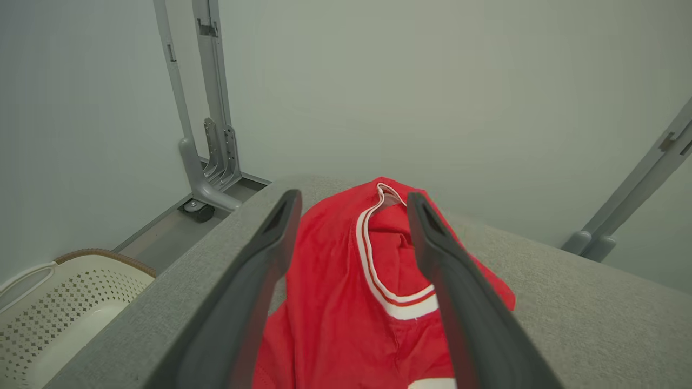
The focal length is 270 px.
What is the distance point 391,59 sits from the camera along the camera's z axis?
44.5 centimetres

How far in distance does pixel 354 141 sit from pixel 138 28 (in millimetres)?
449

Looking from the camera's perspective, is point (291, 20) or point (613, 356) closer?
point (613, 356)

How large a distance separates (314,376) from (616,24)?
596mm

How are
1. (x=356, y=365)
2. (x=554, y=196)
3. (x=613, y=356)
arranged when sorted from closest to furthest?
(x=356, y=365)
(x=613, y=356)
(x=554, y=196)

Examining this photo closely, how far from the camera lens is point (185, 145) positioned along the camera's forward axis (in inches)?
23.91

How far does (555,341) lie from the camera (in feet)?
0.700

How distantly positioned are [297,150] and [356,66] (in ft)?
0.713

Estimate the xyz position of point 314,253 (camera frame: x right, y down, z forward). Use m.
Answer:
(-0.028, 0.060, 0.240)

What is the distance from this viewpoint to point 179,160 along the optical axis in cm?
62.6

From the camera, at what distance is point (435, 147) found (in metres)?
0.526

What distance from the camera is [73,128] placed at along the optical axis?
402mm

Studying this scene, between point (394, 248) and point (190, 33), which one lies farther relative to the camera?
point (190, 33)

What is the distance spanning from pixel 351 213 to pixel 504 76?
374 millimetres

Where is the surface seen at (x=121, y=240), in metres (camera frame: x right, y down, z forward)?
(-0.468, 0.111, 0.535)

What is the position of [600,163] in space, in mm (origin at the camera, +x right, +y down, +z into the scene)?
(495, -45, 492)

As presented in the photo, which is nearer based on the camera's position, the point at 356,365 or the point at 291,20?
the point at 356,365

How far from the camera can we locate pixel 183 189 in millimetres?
664

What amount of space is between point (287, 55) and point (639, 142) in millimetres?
662

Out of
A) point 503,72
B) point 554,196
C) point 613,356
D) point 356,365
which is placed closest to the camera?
point 356,365

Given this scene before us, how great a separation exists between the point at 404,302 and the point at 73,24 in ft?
2.062

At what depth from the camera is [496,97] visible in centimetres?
45.5

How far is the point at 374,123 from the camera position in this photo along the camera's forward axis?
51.5 cm
